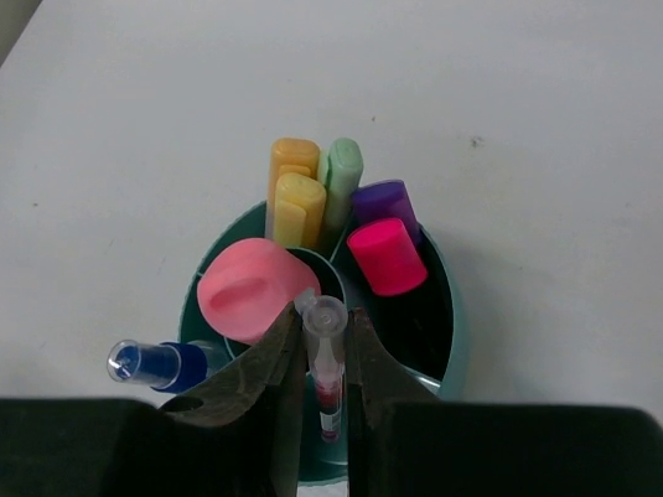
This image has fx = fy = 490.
1. Guess how far the spot at (x=583, y=185) is from the lens. No need to be exact.
~0.30 m.
2. how far the spot at (x=77, y=319) from the spot at (x=438, y=197)
No need to be exact.
~0.32 m.
3. How much farther from the camera is the spot at (x=32, y=31) than the spot at (x=361, y=9)? No need to be exact.
~0.18 m.
4. Where along the depth axis is the spot at (x=206, y=329), counting from the camera? No need to be exact.
~0.27 m.
5. Range to the spot at (x=77, y=319)? No need to be exact.
~0.42 m.
6. Need depth of the spot at (x=438, y=197) from the camera. No need to be exact.
~0.34 m.
